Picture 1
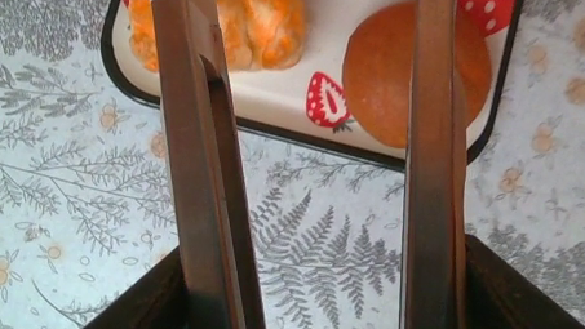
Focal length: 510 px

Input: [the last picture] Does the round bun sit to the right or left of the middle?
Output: right
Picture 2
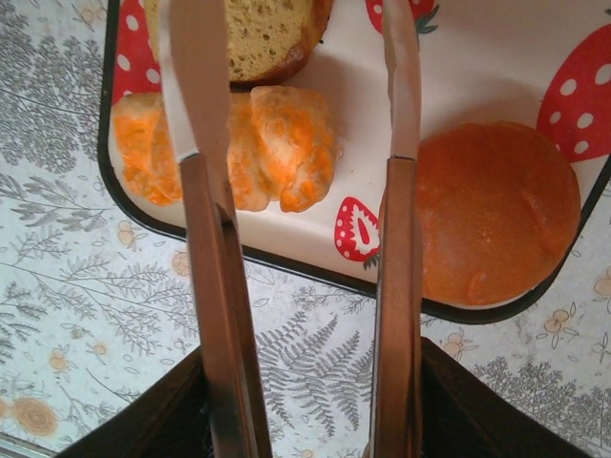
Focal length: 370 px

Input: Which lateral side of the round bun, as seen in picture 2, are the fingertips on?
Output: left
